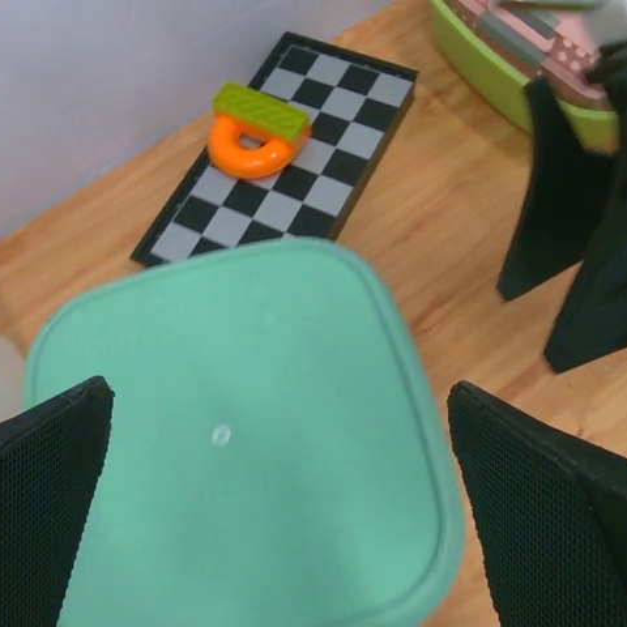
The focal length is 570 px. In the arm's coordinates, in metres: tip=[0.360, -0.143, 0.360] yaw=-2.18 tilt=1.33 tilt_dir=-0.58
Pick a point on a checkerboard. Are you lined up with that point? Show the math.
Checkerboard: at (226, 212)
Spot straight below the gripper: (331, 526)
Error right in the picture: about -0.092 m
Error up in the picture: about 0.279 m
Picture right, in the arm's axes = (cos(yaw), sin(yaw)) = (cos(-2.18), sin(-2.18)) = (-0.572, -0.820)
Picture up, in the arm's axes = (-sin(yaw), cos(yaw)) = (0.820, -0.572)
Move = error right * picture right + error up * picture up = -0.092 * (-0.572, -0.820) + 0.279 * (0.820, -0.572) = (0.281, -0.084) m
Target = tip + move = (0.360, -0.143) + (0.281, -0.084) = (0.641, -0.227) m
Distance to move = sqrt(0.281^2 + (-0.084)^2) = 0.293 m
Lined up (within 0.02 m)? 0.293 >= 0.02, so no
